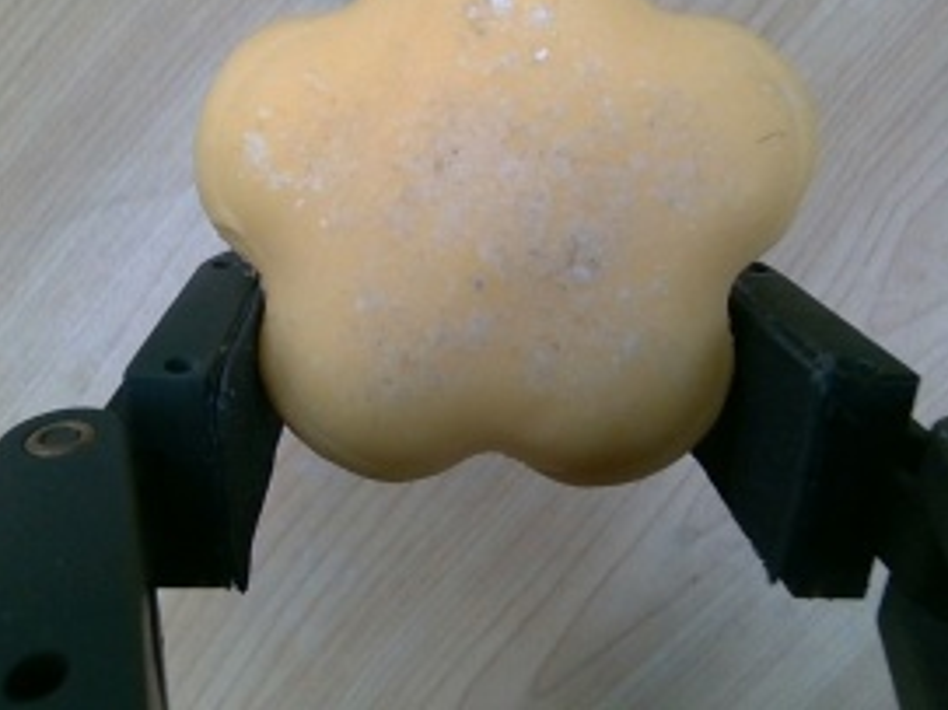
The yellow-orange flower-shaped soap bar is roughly 6.3 centimeters across.
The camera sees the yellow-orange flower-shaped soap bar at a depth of 7.4 centimeters.
